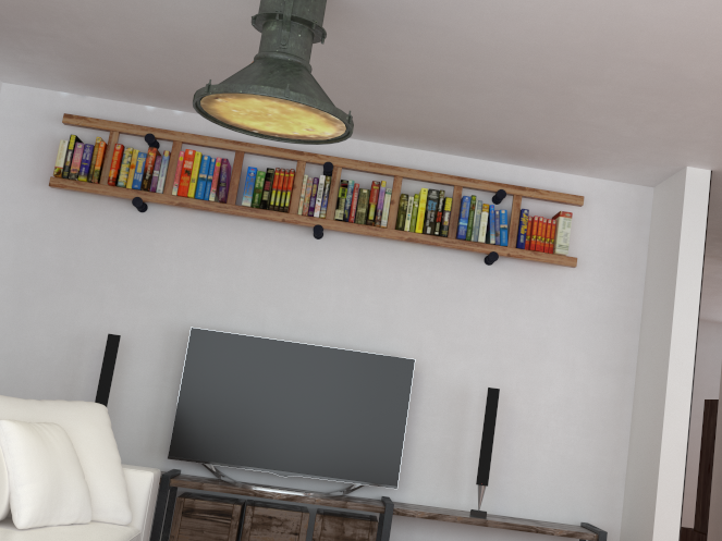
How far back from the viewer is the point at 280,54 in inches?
134

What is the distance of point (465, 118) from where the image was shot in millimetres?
4947

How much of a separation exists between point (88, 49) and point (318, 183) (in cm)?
142

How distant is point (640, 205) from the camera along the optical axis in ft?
18.7

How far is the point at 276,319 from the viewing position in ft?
18.1

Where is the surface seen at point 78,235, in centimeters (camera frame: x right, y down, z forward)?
(-158, -20, 555)

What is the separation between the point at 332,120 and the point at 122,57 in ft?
6.17

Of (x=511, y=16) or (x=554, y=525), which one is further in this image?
(x=554, y=525)

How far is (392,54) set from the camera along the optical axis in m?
4.22

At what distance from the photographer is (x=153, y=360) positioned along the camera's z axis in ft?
18.0

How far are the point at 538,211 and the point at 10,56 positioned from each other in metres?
3.02

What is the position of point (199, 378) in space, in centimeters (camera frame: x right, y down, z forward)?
(-86, 58, 528)

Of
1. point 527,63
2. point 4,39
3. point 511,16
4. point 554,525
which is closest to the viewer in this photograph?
point 511,16

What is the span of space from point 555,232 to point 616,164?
52 centimetres

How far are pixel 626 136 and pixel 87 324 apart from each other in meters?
3.10

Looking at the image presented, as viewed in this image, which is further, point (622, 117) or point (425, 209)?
point (425, 209)

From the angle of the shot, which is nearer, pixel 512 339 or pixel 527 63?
pixel 527 63

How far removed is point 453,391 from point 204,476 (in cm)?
145

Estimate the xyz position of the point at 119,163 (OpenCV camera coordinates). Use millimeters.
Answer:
(-1328, -590, 5418)

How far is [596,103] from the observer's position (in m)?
4.42

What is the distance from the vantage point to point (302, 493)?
16.7 feet

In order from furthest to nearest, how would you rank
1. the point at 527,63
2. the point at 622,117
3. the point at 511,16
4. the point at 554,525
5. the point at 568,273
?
1. the point at 568,273
2. the point at 554,525
3. the point at 622,117
4. the point at 527,63
5. the point at 511,16

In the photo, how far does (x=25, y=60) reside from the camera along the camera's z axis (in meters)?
5.16
